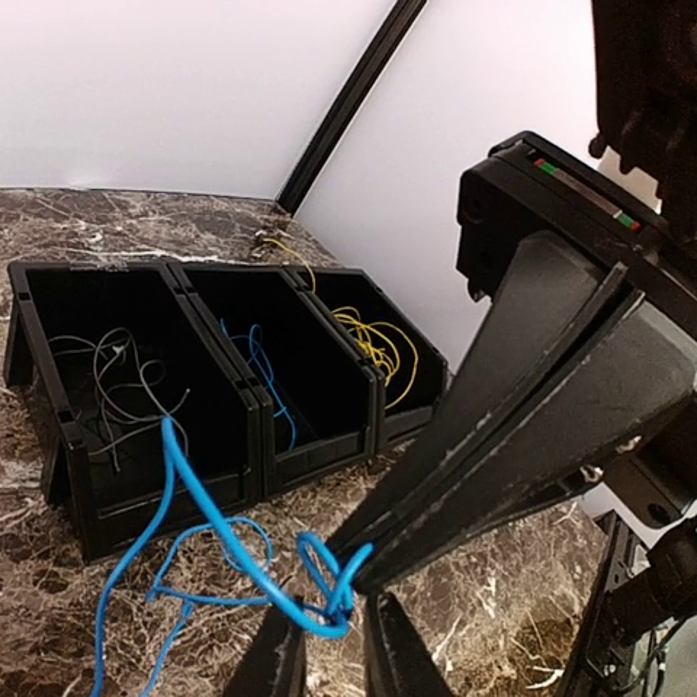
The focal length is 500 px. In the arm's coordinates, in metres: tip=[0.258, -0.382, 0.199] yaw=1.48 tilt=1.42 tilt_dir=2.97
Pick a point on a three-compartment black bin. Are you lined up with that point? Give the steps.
Three-compartment black bin: pixel (314, 388)
Spot straight below the gripper: (335, 614)
Error right in the picture ≈ 0.068 m (measured in the arm's xy plane; from this camera angle, the point appears left of the landing spot)
Error up in the picture ≈ 0.281 m
Picture right, in the arm's axes = (cos(yaw), sin(yaw)) = (cos(1.48), sin(1.48)) = (0.091, 0.996)
Picture up, in the arm's axes = (-sin(yaw), cos(yaw)) = (-0.996, 0.091)
Move = error right × picture right + error up × picture up = 0.068 × (0.091, 0.996) + 0.281 × (-0.996, 0.091) = (-0.274, 0.093) m
Target = tip + move = (0.258, -0.382) + (-0.274, 0.093) = (-0.016, -0.289) m
Distance to move = √((-0.274)² + 0.093²) = 0.289 m
Lined up (within 0.02 m)? 0.289 ≥ 0.02, so no
